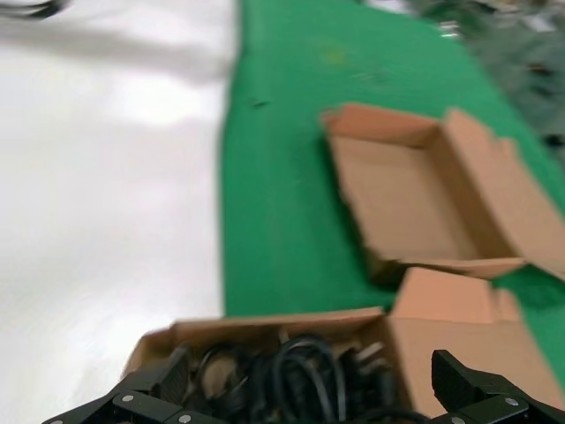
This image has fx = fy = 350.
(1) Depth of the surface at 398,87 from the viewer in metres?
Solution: Its depth is about 0.68 m.
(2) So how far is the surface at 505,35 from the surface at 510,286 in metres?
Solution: I'd say 4.69 m.
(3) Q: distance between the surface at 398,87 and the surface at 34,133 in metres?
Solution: It's about 0.61 m.
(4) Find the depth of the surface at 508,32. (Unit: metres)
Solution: I'd say 4.07 m.
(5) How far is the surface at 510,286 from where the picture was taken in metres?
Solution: 0.45 m.
